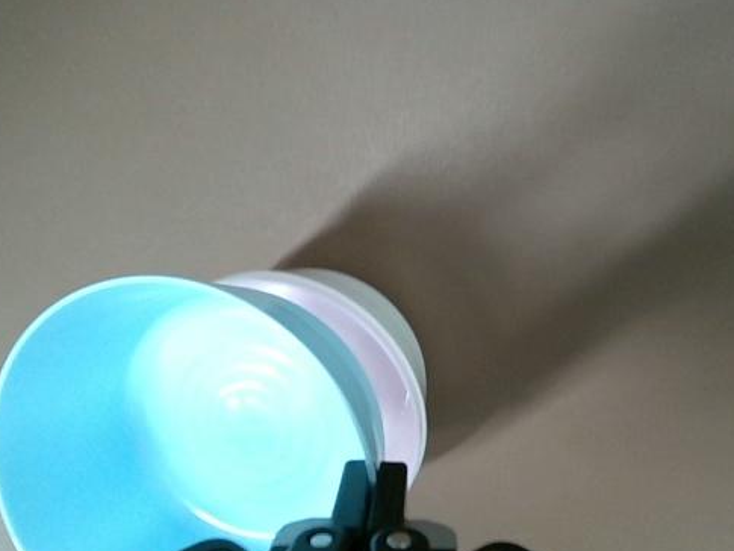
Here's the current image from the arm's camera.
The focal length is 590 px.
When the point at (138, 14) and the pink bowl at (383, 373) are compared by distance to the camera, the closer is the pink bowl at (383, 373).
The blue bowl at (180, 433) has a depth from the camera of two hundred thirteen millimetres.
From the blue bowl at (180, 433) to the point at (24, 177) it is one hundred ninety-two millimetres.
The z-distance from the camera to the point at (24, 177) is three hundred twenty-four millimetres.
